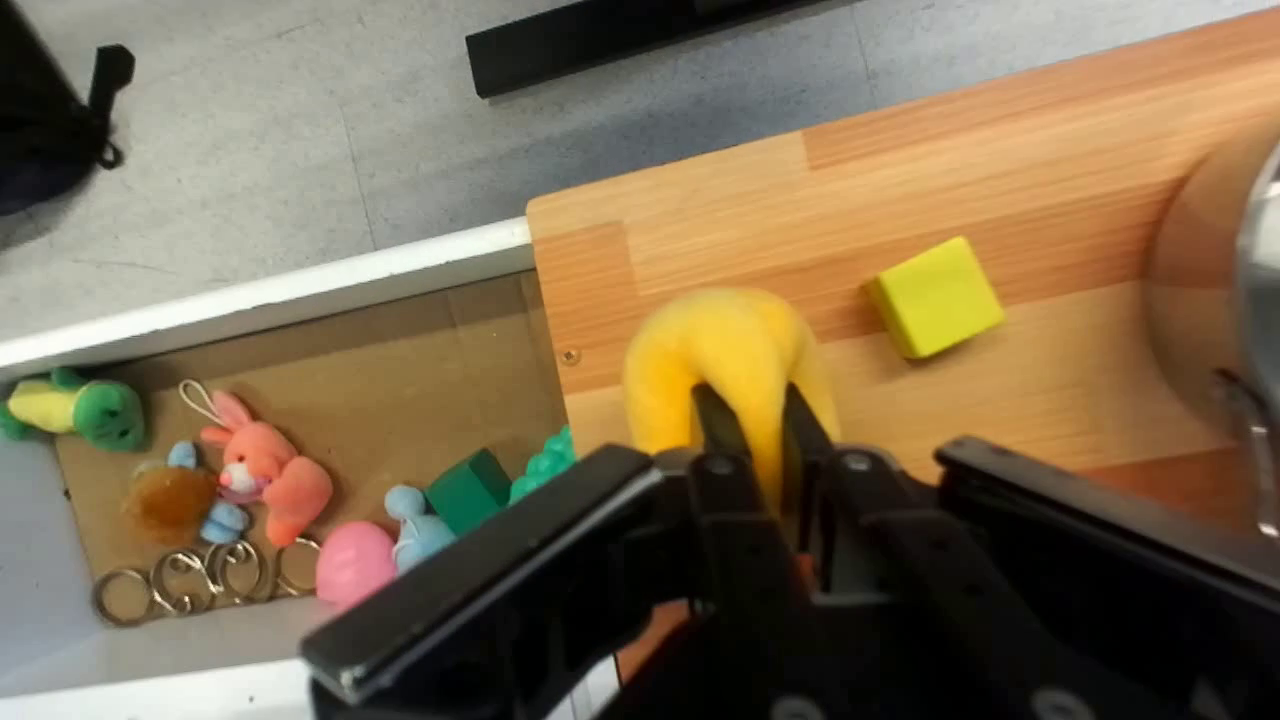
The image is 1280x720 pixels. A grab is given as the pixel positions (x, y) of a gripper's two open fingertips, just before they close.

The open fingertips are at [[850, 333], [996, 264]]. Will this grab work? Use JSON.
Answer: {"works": true}

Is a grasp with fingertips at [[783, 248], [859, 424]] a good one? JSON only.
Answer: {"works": false, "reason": "misses"}

